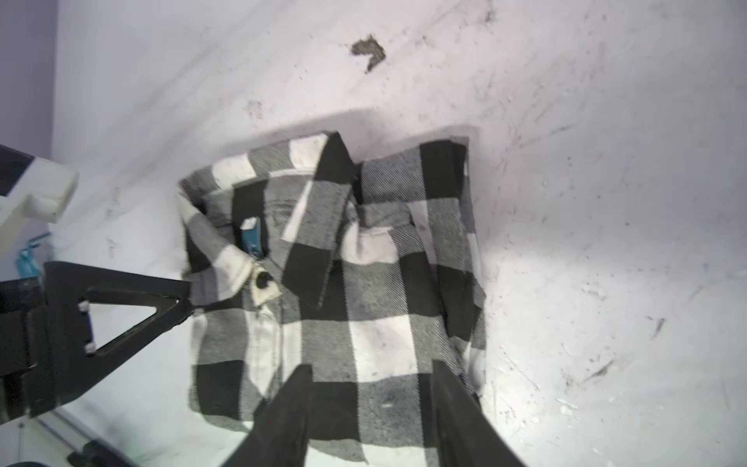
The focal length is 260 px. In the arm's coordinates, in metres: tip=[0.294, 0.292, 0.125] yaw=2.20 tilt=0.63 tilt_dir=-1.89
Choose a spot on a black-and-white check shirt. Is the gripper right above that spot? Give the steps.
Black-and-white check shirt: at (369, 305)
Spot straight below the gripper: (408, 325)
Error right in the picture ≈ -0.024 m
Error up in the picture ≈ 0.008 m
Picture right, in the arm's axes = (cos(yaw), sin(yaw)) = (cos(2.20), sin(2.20)) = (-0.589, 0.808)
Picture up, in the arm's axes = (-sin(yaw), cos(yaw)) = (-0.808, -0.589)
Move = error right × picture right + error up × picture up = -0.024 × (-0.589, 0.808) + 0.008 × (-0.808, -0.589) = (0.008, -0.024) m
Target = tip + move = (0.294, 0.292) + (0.008, -0.024) = (0.302, 0.268) m
Distance to move = √(0.008² + (-0.024)²) = 0.025 m
Lined up (within 0.02 m)? 0.025 ≥ 0.02, so no
